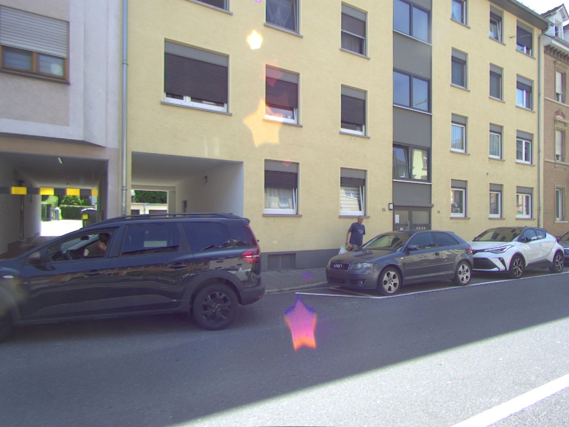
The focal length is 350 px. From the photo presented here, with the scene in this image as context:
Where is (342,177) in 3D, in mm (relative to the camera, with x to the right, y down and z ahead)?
(2069, -1232, 12356)

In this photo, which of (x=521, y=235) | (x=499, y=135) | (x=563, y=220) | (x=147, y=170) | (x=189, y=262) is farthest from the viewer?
(x=563, y=220)

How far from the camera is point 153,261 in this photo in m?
4.99

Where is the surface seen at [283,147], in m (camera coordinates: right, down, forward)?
(-0.03, -1.98, 10.90)

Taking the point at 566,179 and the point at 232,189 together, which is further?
the point at 566,179

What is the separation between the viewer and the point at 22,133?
756cm

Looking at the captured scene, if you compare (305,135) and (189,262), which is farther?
(305,135)

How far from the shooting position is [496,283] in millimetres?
8519

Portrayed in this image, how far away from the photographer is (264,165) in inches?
423

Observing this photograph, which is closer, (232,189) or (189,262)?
(189,262)

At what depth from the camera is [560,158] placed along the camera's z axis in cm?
2003

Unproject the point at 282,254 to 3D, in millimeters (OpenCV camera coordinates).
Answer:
(-72, 1248, 11022)

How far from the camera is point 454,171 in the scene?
15.1 meters

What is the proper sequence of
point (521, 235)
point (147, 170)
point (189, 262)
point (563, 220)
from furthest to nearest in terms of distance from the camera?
point (563, 220), point (147, 170), point (521, 235), point (189, 262)

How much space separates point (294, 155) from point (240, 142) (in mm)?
1843

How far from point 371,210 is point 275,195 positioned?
3839mm

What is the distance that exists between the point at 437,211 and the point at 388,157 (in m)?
3.51

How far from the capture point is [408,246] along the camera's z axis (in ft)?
26.2

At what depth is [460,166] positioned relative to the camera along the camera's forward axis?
50.2 feet

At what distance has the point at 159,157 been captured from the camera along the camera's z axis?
1133cm

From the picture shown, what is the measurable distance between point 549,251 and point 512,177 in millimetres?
7548

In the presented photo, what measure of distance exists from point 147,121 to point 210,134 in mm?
1604

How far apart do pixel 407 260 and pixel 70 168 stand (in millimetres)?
12117
